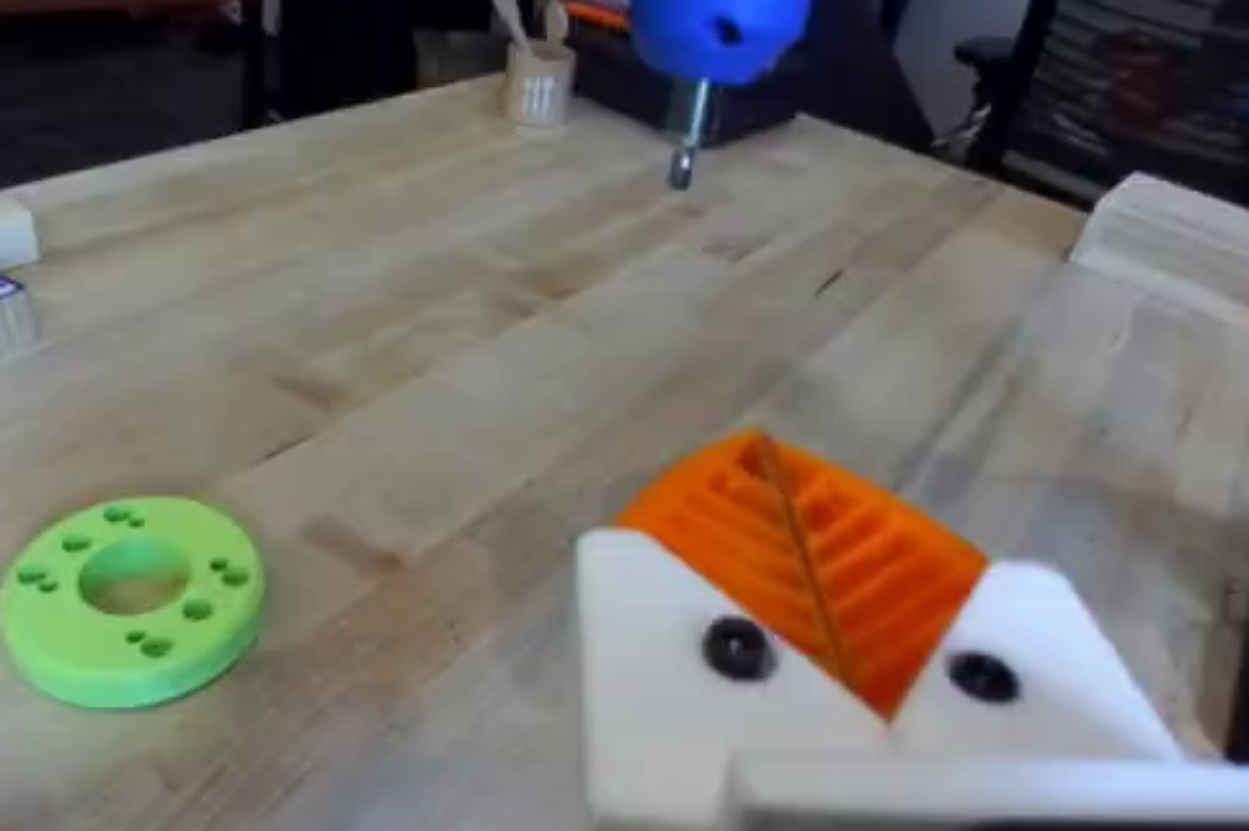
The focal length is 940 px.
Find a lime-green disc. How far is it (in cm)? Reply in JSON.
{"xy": [132, 587], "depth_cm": 36.2}
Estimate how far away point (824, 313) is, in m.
0.630
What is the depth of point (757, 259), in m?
0.681
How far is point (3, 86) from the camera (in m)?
2.995
